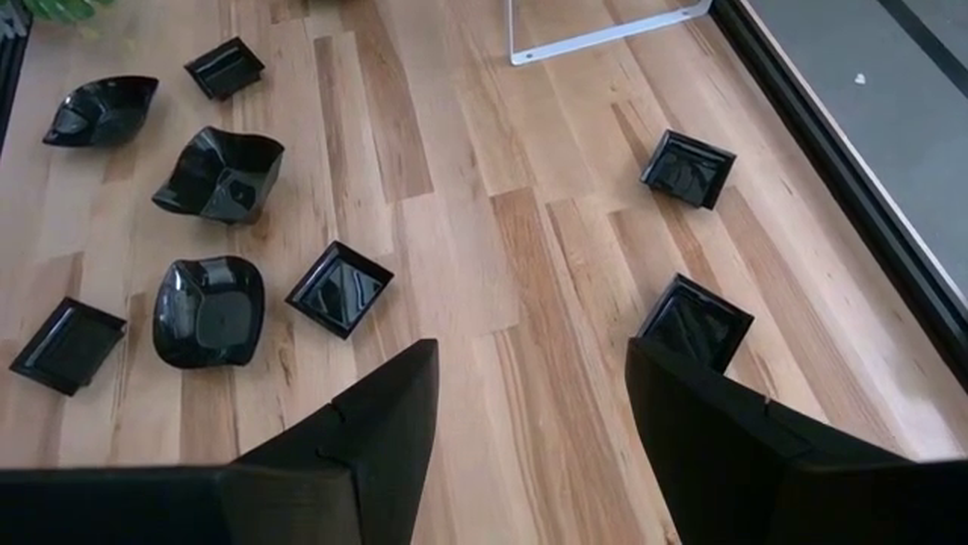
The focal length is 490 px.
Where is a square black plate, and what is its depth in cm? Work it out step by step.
Position in the image: (341, 286)
Opposite edges: (315, 320), (363, 256)
Apparent size = sqrt((363 - 315)^2 + (320 - 256)^2) = 80 px
True size ≈ 6.1 cm
Distance = focal length * true size / apparent size = 490 * 6.1 / 80 = 37.4 cm
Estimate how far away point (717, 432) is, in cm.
7.1
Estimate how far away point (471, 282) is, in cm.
39.1
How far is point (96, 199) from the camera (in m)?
0.448
